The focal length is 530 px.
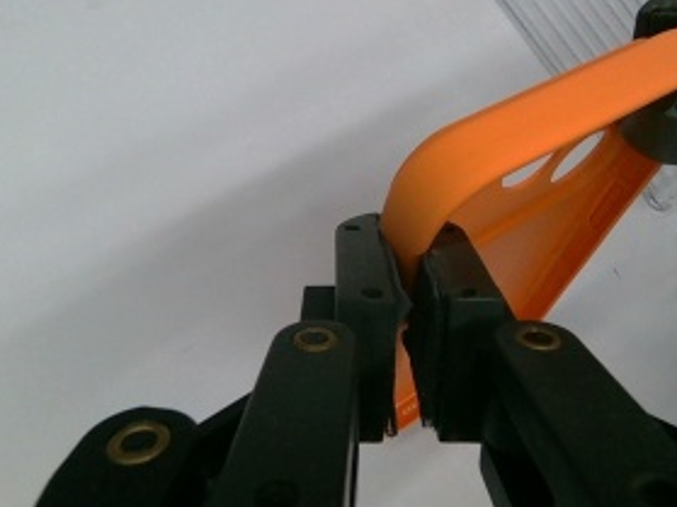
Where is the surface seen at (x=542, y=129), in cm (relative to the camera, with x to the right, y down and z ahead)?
(3.2, -1.9, 8.1)

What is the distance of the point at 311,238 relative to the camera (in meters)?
0.235

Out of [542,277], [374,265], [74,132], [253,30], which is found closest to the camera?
[374,265]

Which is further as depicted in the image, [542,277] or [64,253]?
[64,253]

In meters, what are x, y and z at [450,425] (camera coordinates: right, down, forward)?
(0.018, 0.028, 0.085)

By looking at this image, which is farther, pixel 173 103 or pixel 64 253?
pixel 173 103

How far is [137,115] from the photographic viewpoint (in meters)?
0.235

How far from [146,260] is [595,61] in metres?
0.186

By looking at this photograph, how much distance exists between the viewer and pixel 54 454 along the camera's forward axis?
19.9 cm

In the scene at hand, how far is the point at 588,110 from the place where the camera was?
0.264ft

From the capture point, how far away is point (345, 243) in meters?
0.102

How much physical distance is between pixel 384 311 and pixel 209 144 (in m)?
0.177

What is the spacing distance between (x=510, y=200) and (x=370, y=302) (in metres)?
0.053

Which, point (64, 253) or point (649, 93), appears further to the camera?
point (64, 253)

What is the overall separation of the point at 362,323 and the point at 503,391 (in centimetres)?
2.3

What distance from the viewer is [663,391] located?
0.245 m

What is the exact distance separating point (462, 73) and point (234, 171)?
126 mm

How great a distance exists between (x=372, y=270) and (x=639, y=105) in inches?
1.96

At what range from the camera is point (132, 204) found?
0.226 m

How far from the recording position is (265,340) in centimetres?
22.1

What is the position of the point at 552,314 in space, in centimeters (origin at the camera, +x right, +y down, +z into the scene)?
(10.1, 2.9, 24.4)

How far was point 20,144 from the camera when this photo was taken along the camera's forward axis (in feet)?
0.736

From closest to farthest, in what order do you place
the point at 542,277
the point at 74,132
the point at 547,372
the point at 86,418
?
1. the point at 547,372
2. the point at 542,277
3. the point at 86,418
4. the point at 74,132
